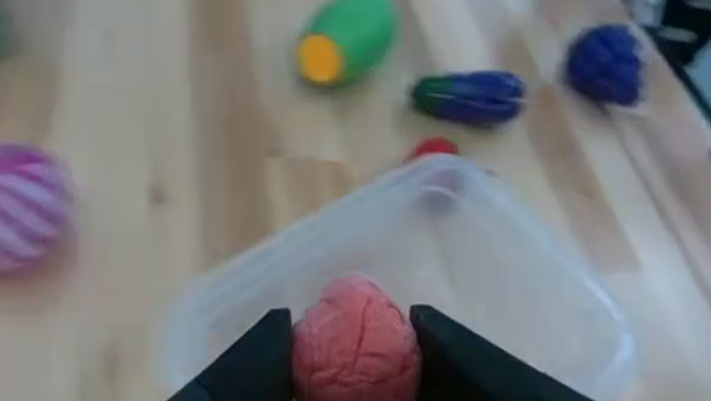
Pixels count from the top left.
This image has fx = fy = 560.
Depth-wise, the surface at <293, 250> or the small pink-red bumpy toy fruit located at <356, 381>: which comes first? The small pink-red bumpy toy fruit located at <356, 381> is nearer.
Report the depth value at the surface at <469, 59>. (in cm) The depth is 42.6 centimetres.
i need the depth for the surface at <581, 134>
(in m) 0.413 metres or so.
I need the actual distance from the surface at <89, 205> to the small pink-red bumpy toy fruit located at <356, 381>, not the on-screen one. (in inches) I'd say 8.2 inches.
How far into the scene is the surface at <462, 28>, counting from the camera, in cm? The camera is 44.9 centimetres from the surface at <462, 28>.
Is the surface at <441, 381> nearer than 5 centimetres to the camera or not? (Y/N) N
